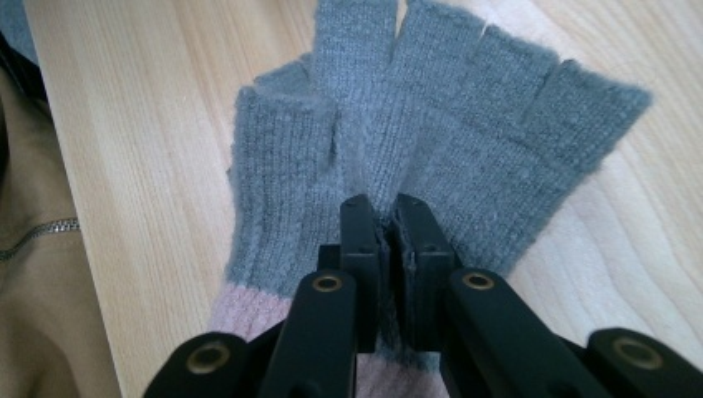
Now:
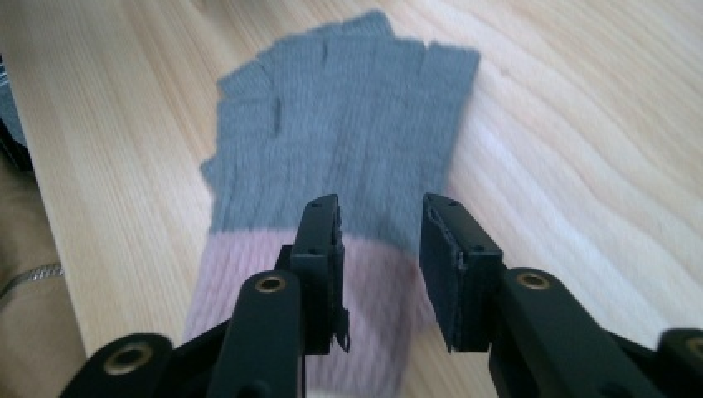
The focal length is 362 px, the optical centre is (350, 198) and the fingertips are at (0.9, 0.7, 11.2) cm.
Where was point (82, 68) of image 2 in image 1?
[108, 24]
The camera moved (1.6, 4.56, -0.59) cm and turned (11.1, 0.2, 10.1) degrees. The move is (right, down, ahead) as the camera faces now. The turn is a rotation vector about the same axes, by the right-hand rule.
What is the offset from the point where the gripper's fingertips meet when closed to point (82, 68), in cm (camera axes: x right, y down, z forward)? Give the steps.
In image 1: (108, 24)
Lens distortion: small
With the camera's turn undone = (108, 24) rotated by (-11.1, -0.2, -10.1) degrees = (101, 145)
Shift in y = 145 − 68 = 77 px
Pixels from centre = 145 − 198 = -53 px
Depth = (focal length × move down − pixels from centre × move ahead) ÷ shift = (362 × 4.56 − (-53) × (-0.59)) ÷ 77 = (1650.72 − 31.27) ÷ 77 = 1619.45 ÷ 77 = 21.0 cm
Right of the camera ≈ -15.8 cm
Down from the camera ≈ -7.6 cm
From the fingertips = (right, down, depth) − fingertips = (-15.8, -7.6, 21.0) − (0.9, 0.7, 11.2) = (-16.7, -8.3, 9.8) cm
Would the fingertips close on that exact spot? no
